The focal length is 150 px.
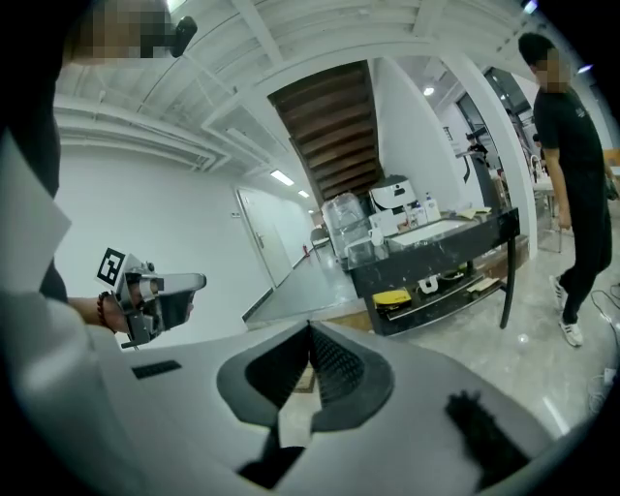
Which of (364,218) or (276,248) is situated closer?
(364,218)

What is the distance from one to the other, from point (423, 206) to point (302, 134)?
185.2cm

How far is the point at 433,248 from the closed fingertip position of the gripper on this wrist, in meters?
0.663

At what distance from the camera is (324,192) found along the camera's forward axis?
9.648 feet

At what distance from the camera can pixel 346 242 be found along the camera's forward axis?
6.685 ft

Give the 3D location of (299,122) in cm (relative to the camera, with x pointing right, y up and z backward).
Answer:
(-16.4, 174.1, -166.5)

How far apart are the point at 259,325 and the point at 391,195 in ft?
7.806

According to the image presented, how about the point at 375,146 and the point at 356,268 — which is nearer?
the point at 356,268

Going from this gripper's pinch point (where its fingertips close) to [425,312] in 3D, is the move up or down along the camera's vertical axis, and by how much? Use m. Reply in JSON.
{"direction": "down", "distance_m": 0.356}

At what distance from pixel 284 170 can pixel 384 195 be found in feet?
9.019

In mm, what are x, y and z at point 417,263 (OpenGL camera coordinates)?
(447, -65, -542)

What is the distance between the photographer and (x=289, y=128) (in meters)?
1.650

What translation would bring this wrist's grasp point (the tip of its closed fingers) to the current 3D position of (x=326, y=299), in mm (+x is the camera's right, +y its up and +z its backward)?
(181, -539, -1499)

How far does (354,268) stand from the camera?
0.616 metres

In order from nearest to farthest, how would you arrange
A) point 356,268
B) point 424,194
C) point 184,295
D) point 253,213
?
point 184,295, point 356,268, point 424,194, point 253,213

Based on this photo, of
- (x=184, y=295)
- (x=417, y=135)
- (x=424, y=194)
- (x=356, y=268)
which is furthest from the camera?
(x=424, y=194)

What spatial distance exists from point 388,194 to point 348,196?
0.552 m

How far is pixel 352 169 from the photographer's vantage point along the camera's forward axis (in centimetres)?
258.2

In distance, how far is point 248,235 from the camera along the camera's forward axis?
2452 millimetres

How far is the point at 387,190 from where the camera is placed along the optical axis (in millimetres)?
1753

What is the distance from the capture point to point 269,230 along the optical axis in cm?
319.8

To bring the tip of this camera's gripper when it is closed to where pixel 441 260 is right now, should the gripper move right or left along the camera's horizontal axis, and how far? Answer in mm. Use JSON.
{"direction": "right", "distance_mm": 567}

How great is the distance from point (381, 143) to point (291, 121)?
1.577 m

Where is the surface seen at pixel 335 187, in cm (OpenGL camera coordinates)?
(49.9, 125.5, -288.9)

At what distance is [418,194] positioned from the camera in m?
1.671

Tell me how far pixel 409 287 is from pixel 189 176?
282.6cm

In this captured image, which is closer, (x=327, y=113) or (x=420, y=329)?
(x=420, y=329)
